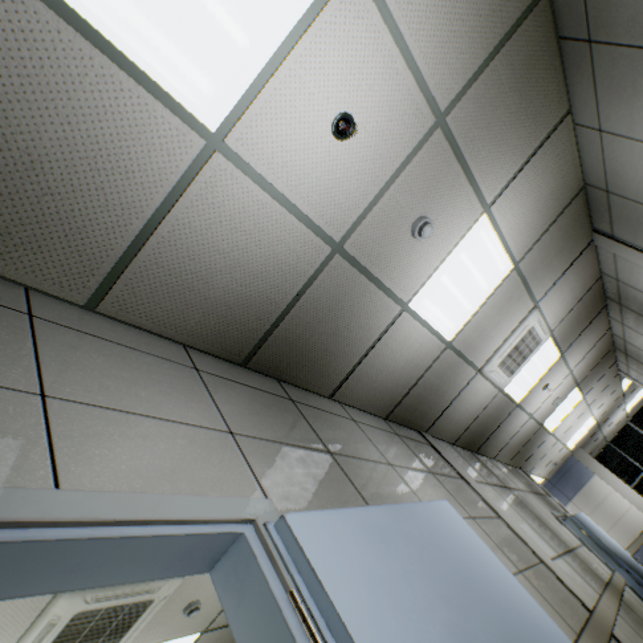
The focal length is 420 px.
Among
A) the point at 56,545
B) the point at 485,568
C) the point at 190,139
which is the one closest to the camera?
the point at 56,545

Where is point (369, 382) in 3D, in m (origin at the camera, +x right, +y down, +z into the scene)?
(0.43, 0.54, 3.74)

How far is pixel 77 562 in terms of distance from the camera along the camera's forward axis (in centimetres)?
113

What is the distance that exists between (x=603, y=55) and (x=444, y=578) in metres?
3.15

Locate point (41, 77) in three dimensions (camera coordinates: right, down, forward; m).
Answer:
(-0.97, -0.85, 1.52)

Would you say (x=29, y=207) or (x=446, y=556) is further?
(x=446, y=556)

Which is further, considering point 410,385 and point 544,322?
point 544,322

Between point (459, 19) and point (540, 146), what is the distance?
4.64 ft

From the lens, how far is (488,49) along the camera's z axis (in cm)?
244

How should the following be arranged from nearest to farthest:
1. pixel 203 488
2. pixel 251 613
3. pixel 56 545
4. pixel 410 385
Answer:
1. pixel 56 545
2. pixel 251 613
3. pixel 203 488
4. pixel 410 385

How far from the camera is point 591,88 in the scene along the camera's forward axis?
112 inches

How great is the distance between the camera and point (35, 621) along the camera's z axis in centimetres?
312

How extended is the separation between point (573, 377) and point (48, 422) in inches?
315

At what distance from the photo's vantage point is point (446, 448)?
5.24 m

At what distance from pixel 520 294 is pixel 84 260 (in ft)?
13.2

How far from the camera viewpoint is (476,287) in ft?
12.6

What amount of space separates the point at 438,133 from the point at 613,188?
217cm

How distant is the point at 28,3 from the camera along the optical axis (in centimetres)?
140

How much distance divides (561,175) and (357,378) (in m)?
2.52

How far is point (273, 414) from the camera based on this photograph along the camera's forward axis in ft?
8.29

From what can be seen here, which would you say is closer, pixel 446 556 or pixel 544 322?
pixel 446 556

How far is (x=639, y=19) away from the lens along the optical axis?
86.6 inches

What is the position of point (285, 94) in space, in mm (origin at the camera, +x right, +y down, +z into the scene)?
(-162, -1061, 1979)
